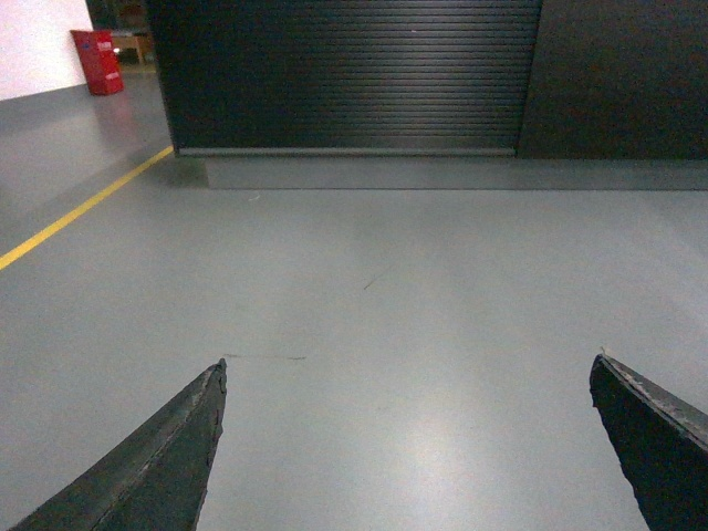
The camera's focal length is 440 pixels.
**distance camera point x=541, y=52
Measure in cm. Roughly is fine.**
About 158 cm.

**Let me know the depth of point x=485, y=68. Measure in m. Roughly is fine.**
About 1.63 m.

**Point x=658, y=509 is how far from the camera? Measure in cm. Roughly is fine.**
About 8 cm.

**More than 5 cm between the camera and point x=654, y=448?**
Yes.

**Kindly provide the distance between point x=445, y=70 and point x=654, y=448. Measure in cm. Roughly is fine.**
About 177 cm.

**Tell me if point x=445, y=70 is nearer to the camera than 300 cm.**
Yes.

